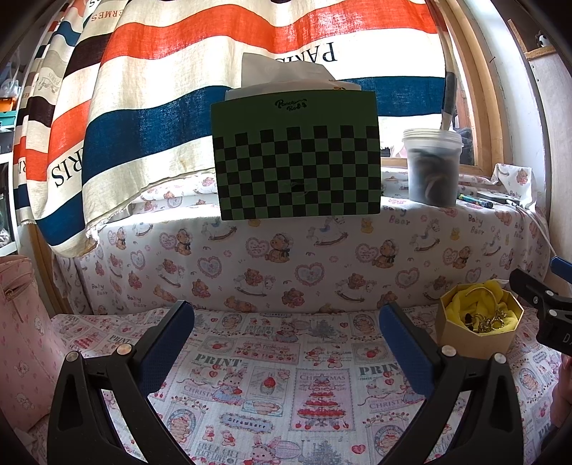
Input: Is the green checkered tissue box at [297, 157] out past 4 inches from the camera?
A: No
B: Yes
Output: B: Yes
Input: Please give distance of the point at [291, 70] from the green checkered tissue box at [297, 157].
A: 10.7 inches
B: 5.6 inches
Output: B: 5.6 inches
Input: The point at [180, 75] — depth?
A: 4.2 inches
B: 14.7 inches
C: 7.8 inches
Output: C: 7.8 inches
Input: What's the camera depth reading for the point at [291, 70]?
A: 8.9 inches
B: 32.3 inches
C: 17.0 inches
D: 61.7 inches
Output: A: 8.9 inches
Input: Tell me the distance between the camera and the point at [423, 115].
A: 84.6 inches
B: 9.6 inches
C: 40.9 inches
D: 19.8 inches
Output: B: 9.6 inches
